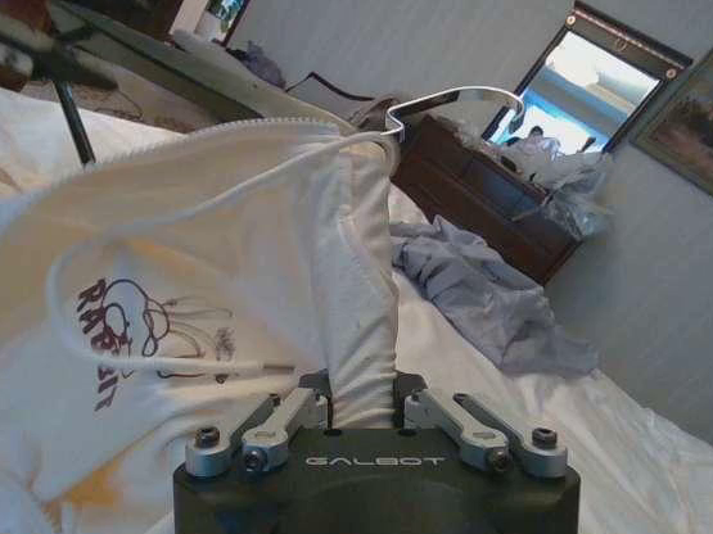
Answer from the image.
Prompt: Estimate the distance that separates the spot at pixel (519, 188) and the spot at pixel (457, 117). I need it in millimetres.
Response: 844

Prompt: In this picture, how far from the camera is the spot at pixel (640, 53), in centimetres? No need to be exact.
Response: 294

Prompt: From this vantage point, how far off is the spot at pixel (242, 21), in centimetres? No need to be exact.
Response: 421

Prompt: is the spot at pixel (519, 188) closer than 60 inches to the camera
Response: No.

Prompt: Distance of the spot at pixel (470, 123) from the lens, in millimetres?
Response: 3355

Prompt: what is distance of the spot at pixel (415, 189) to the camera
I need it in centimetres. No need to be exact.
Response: 312

